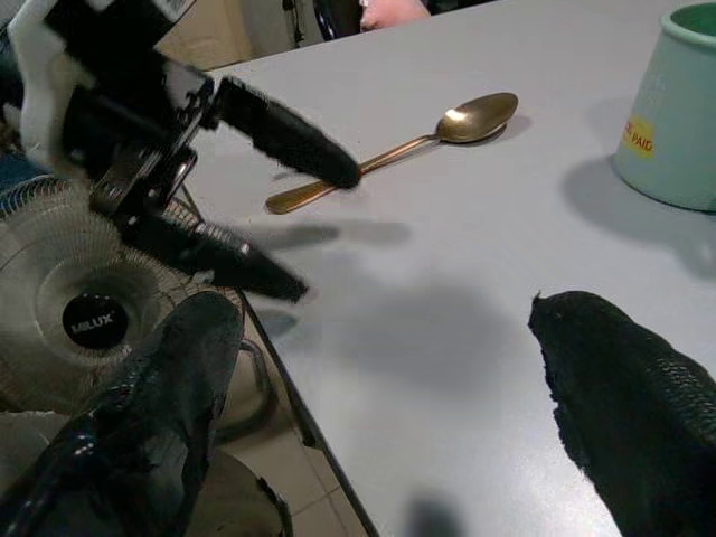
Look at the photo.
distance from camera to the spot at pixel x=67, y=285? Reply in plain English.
I'd estimate 0.734 m.
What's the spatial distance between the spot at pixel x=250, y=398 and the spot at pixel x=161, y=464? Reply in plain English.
That's roughly 0.891 m.
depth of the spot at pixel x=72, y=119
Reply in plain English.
It's roughly 0.165 m from the lens.
